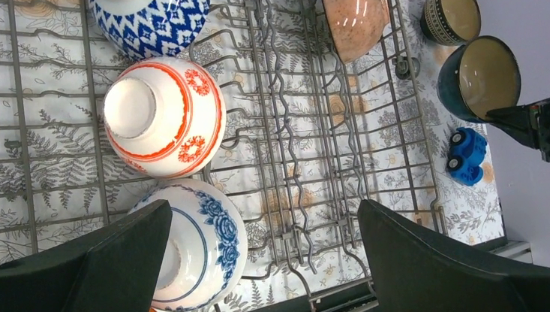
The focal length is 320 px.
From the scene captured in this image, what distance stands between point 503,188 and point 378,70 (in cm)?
41.8

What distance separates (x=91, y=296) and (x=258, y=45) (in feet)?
1.240

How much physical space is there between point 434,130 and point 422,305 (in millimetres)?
533

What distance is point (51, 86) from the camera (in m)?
0.298

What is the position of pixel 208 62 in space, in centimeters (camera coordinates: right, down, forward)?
(-7.7, -10.9, 37.8)

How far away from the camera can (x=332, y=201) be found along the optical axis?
429 mm

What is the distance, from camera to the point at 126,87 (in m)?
0.248

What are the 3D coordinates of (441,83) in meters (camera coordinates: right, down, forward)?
(0.240, -0.105, 0.467)

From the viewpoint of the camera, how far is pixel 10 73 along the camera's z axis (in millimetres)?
284

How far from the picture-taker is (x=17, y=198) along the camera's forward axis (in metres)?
0.273

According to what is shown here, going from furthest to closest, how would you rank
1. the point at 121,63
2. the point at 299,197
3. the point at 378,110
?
1. the point at 378,110
2. the point at 299,197
3. the point at 121,63

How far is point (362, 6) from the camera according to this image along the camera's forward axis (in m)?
0.355

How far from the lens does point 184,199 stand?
259 mm

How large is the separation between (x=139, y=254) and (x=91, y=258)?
31 mm

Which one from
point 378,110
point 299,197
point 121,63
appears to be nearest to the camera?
point 121,63

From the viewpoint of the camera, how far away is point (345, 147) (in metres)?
0.457

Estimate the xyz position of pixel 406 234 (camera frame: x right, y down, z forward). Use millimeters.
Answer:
(40, 24, 99)

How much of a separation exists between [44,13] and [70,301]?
0.335 meters

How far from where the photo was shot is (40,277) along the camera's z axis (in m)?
0.063

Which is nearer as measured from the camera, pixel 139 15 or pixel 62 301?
pixel 62 301

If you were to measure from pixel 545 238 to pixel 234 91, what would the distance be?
67.2 centimetres

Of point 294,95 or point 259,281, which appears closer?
point 259,281

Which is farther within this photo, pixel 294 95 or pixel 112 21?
pixel 294 95
